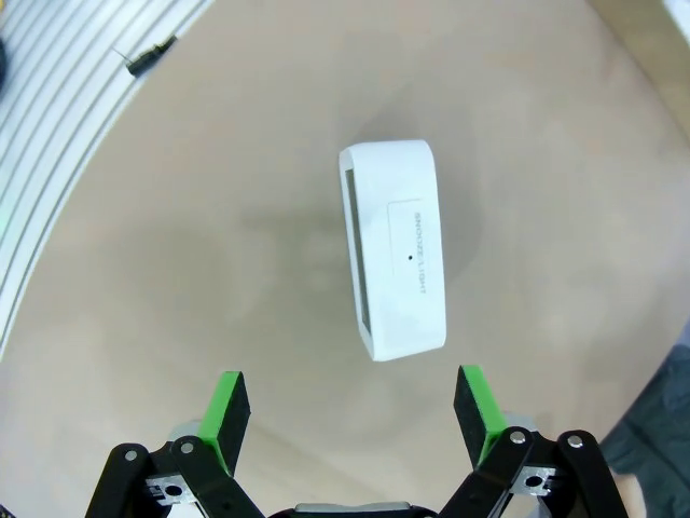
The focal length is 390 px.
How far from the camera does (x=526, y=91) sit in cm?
28.2

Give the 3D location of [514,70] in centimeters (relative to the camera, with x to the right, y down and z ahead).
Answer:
(14.1, -16.3, 27.8)

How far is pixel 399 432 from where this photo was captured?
334 millimetres

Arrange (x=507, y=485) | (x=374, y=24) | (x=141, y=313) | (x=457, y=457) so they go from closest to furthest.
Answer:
(x=507, y=485), (x=374, y=24), (x=141, y=313), (x=457, y=457)

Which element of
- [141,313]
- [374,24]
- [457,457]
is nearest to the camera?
[374,24]

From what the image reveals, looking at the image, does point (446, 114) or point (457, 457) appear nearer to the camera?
point (446, 114)

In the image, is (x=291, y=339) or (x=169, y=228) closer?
(x=169, y=228)

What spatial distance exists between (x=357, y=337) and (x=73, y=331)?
24.9 centimetres

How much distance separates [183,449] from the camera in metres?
0.09

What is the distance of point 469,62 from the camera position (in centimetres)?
27.4

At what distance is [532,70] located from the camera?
279mm

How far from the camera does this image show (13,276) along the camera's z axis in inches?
15.36

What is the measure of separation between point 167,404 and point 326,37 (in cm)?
32.7

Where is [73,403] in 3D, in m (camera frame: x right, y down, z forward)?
(-0.260, 0.130, 0.297)

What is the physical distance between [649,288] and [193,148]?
461mm

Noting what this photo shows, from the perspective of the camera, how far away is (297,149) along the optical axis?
27.6cm

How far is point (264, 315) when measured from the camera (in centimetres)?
29.9

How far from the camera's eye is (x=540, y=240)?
0.31 metres

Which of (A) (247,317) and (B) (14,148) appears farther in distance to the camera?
(B) (14,148)

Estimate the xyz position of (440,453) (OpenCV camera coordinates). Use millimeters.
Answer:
(92, 181, 345)

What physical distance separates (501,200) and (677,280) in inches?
10.73

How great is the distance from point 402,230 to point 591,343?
0.869 feet

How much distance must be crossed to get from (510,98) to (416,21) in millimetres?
98
